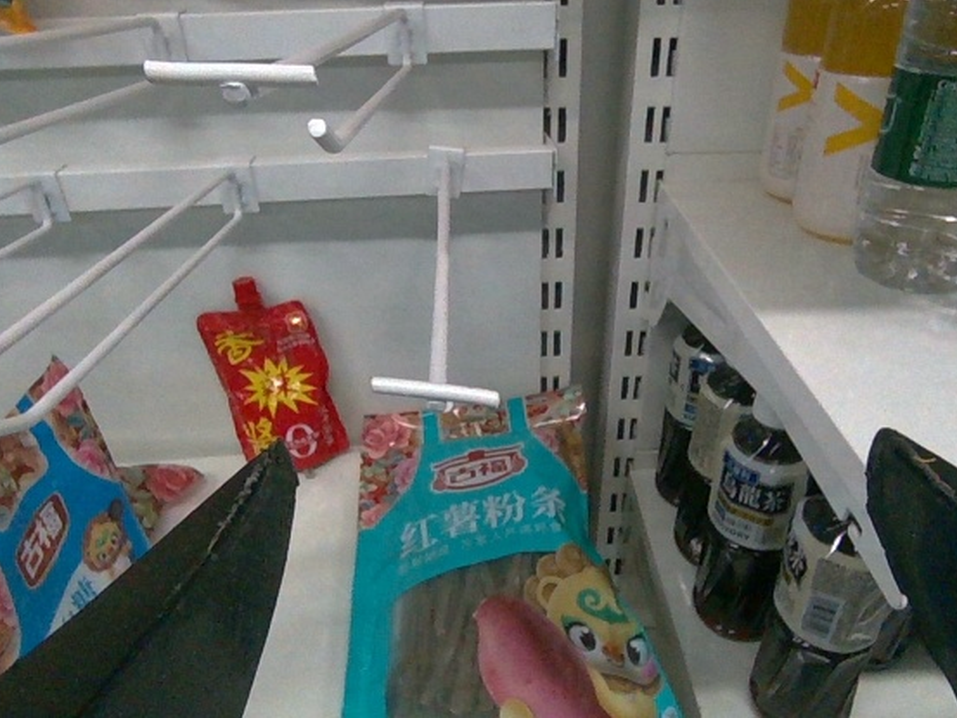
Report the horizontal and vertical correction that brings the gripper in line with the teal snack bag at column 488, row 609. 0.024 m to the left and 0.296 m down.
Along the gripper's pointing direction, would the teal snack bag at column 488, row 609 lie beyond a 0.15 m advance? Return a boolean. True
